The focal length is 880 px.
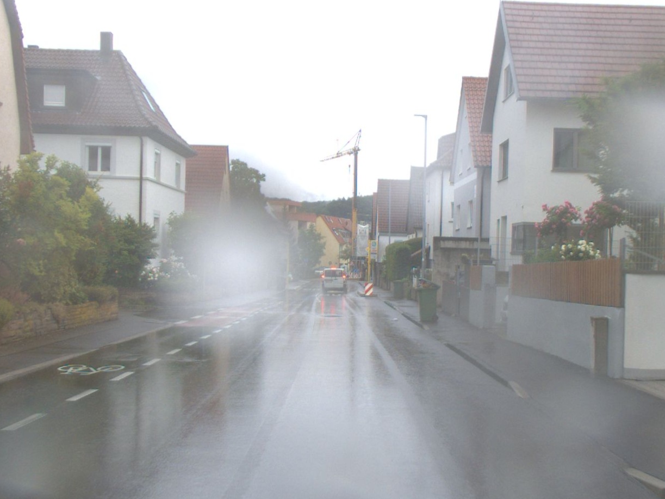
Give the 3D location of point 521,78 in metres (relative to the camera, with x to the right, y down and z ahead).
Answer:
(6.15, -5.29, 28.57)

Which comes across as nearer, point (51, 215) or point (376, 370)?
point (51, 215)

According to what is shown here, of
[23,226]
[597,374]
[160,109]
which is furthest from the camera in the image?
[160,109]

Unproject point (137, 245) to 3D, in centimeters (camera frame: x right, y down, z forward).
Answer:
(-805, -17, 3640)

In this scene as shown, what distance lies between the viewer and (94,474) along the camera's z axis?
660 cm

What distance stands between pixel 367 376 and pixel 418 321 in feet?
99.7

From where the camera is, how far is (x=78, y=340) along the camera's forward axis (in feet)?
61.4

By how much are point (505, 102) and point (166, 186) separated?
56.8 ft

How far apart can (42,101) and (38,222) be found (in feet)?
80.1

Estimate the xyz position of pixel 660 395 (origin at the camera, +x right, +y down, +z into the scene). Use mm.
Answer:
(3955, 1681, 10476)

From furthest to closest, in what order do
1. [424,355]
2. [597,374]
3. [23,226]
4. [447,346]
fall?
1. [424,355]
2. [447,346]
3. [23,226]
4. [597,374]

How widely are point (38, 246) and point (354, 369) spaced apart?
4096 cm

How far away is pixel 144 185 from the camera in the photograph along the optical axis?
3855 centimetres

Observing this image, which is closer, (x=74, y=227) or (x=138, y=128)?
(x=74, y=227)

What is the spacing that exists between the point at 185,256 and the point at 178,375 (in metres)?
5.39

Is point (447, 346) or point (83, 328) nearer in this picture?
point (447, 346)

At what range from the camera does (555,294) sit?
52.2ft

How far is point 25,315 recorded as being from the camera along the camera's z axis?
17.9 metres

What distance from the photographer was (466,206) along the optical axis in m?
43.7

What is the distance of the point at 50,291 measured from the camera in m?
21.5

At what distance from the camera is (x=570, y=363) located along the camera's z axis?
548 inches

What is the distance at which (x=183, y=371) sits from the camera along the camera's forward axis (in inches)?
1640

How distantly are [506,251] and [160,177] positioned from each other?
56.5ft
